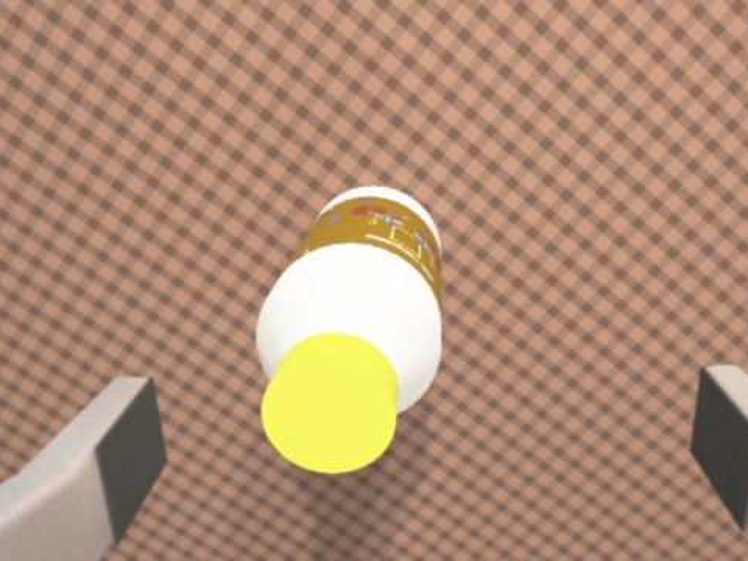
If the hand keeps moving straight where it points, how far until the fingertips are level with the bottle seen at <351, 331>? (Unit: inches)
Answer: About 1.5 inches.
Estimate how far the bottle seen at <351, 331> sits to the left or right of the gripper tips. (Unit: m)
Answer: I'd say 0.018 metres to the left.
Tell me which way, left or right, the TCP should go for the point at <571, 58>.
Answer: I'd say right.
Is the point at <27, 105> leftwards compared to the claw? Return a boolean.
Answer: True
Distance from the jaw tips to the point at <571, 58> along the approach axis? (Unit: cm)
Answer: 13.7 centimetres from the fingertips.
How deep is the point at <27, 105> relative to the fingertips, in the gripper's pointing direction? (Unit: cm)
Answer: Still 14.2 centimetres.
